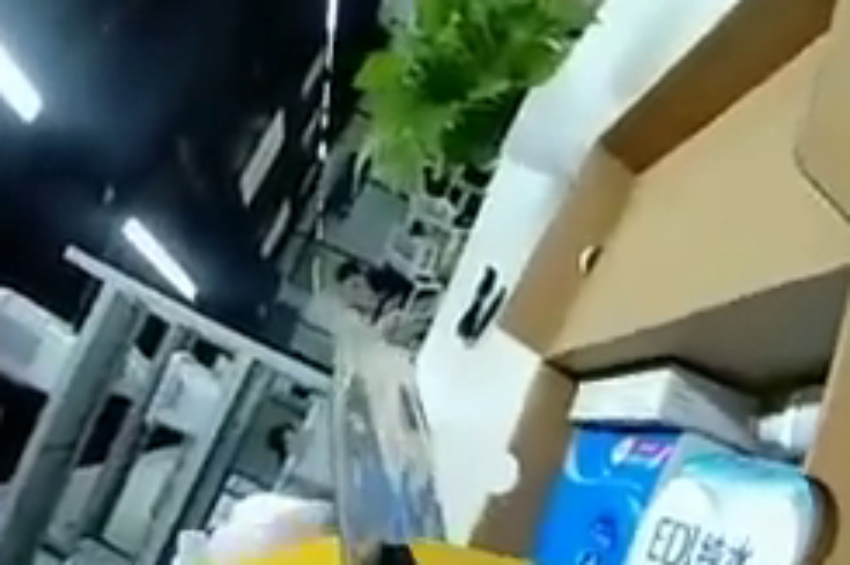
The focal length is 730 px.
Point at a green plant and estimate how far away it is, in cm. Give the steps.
Position in the image: (490, 32)
Edge pixels: (403, 27), (517, 106)
Apparent span = sqrt((517 - 403)**2 + (106 - 27)**2) = 139 px
Actual span ~ 17.9 cm
Distance from the camera = focal length * actual span / apparent span = 730 * 17.9 / 139 = 94.0 cm
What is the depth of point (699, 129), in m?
0.403
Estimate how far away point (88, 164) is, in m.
3.691
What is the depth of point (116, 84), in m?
3.597
